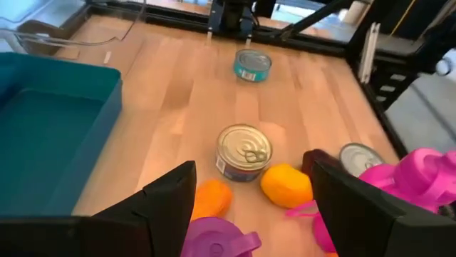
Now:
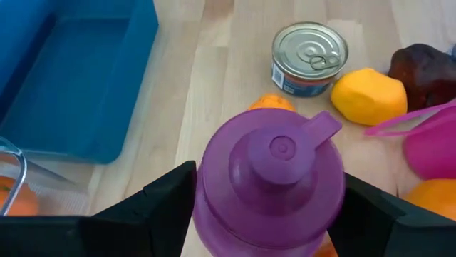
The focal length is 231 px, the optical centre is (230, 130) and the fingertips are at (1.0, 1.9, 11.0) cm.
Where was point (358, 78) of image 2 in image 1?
[279, 171]
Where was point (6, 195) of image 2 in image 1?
out of view
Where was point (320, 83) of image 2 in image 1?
[252, 173]
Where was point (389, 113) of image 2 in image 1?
[301, 199]
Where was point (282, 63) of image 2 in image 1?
[224, 155]
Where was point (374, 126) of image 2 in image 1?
[291, 209]
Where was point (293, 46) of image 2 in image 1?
[233, 142]
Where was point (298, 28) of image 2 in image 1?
[238, 128]
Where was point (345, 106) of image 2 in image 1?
[270, 192]
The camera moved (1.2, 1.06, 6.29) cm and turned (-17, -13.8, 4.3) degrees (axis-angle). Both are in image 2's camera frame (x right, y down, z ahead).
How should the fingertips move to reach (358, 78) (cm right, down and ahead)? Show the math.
Match in image 1: (279, 171)
Lens distortion: small
Corrected for the turn = (279, 171) rotated by (17, 13.8, -4.3) degrees = (342, 96)
Parallax in y = 96 - 78 = 18 px
Pixels from centre = 96 - 130 = -34 px
Depth = (focal length × move down - pixels from centre × move ahead) / parallax = (231 × 1.06 - (-34) × 6.29) / 18 = (244.86 - (-213.86)) / 18 = 458.72 / 18 = 25.5 cm
Right of the camera ≈ 14.3 cm
Down from the camera ≈ -5.8 cm
From the fingertips = (right, down, depth) - fingertips = (14.3, -5.8, 25.5) - (1.0, 1.9, 11.0) = (13.3, -7.7, 14.5) cm
Would closing now pinch that exact spot? no
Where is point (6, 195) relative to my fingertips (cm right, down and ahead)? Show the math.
Match in image 1: out of view, so can't triangulate
Depth by eye ≈ 20.2 cm
Right of the camera = (x - centre x) × depth / focal length = (6 - 230) × 20.2 / 231 = -19.6 cm
Down from the camera = (y - centre y) × depth / focal length = (195 - 130) × 20.2 / 231 = 5.7 cm
From the fingertips = (right, down, depth) - fingertips = (-19.6, 5.7, 20.2) - (1.0, 1.9, 11.0) = (-20.6, 3.8, 9.2) cm
Would closing now pinch that exact spot? no
